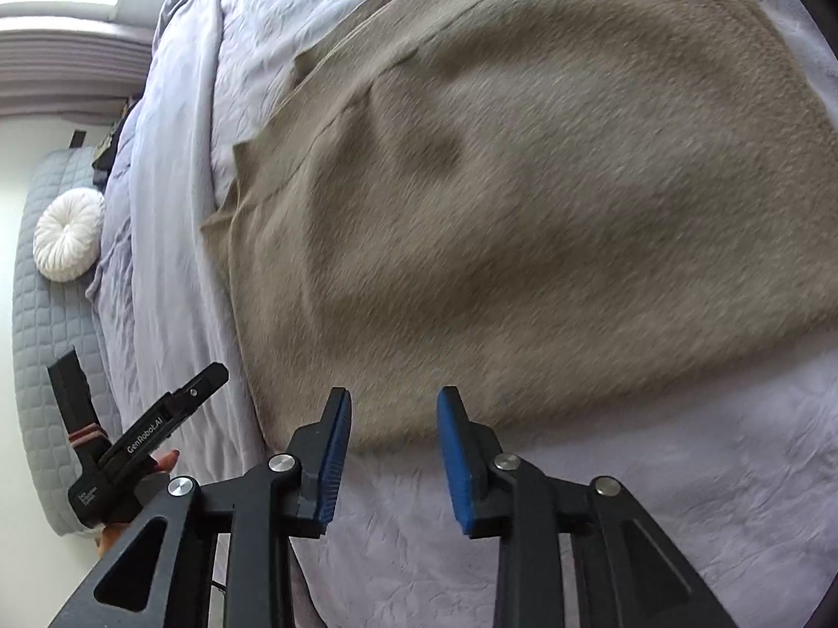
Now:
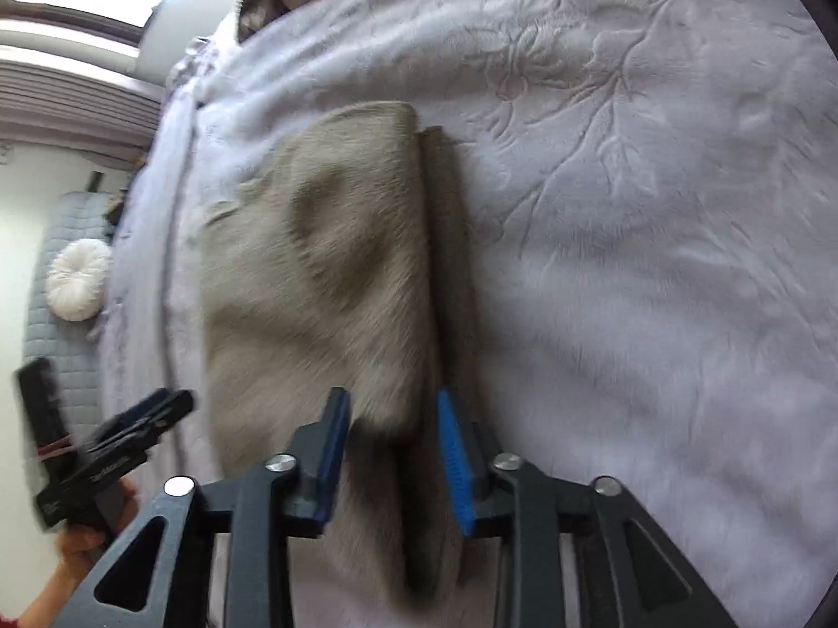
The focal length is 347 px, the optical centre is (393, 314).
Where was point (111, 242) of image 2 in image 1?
[103, 187]
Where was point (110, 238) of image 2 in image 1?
[100, 185]
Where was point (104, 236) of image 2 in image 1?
[94, 185]
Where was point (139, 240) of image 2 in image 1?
[147, 148]
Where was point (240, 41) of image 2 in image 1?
out of view
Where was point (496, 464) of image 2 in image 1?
on the gripper
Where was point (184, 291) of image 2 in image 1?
[249, 131]
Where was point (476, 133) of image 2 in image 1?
out of view
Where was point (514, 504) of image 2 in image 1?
on the gripper
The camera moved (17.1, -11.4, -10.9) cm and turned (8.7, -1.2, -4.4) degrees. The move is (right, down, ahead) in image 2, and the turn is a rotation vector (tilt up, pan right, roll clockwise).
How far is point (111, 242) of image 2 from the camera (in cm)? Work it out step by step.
In image 1: (103, 187)
Lens distortion: too large to triangulate
Depth ≈ 115.0 cm
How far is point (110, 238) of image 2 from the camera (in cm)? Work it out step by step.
In image 1: (100, 185)
Lens distortion: too large to triangulate
Depth ≈ 116.3 cm
